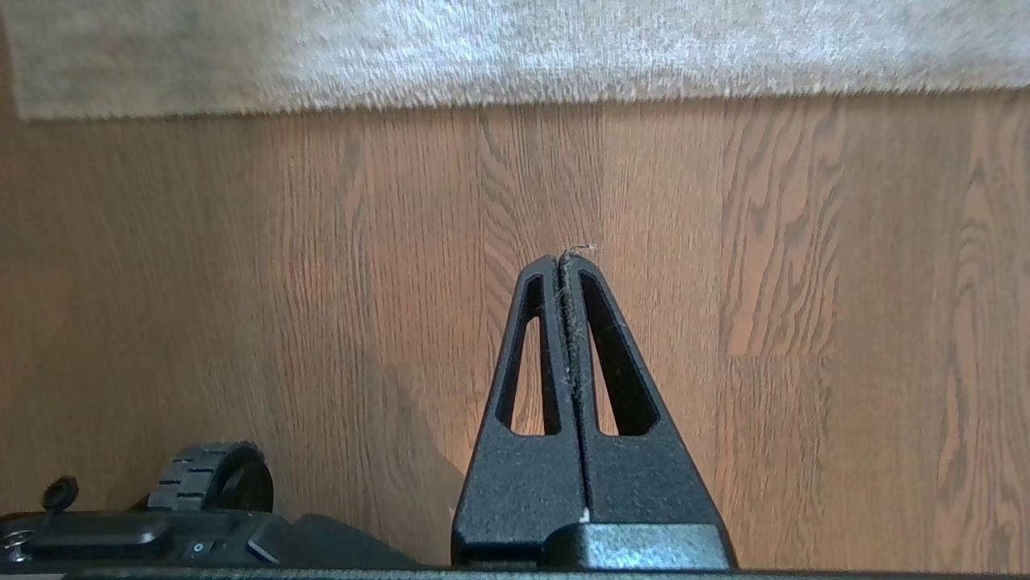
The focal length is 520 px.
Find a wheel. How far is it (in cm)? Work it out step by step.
Position in the image: (216, 478)
Opposite edges: (160, 476), (270, 476)
Size in the image = 270 - 160 = 110 px
Physical size: about 10.3 cm
Depth = focal length * physical size / size in the image = 520 * 10.3 / 110 = 48.7 cm
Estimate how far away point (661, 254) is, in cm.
54.1
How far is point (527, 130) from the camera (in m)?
0.53
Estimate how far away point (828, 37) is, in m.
0.50
